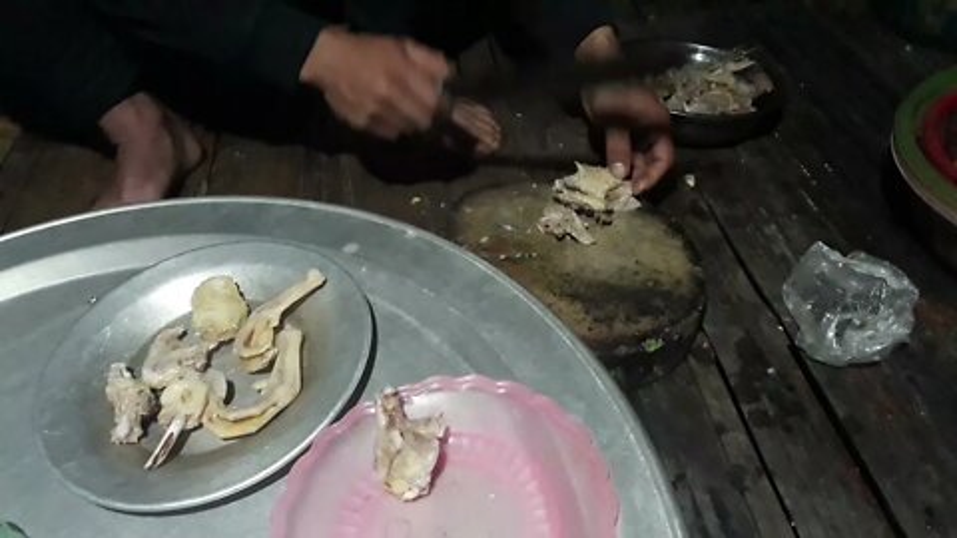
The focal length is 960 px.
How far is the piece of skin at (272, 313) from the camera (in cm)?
76.8
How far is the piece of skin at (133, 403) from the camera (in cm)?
71.1
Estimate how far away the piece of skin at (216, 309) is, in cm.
77.1
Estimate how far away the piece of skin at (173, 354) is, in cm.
75.8
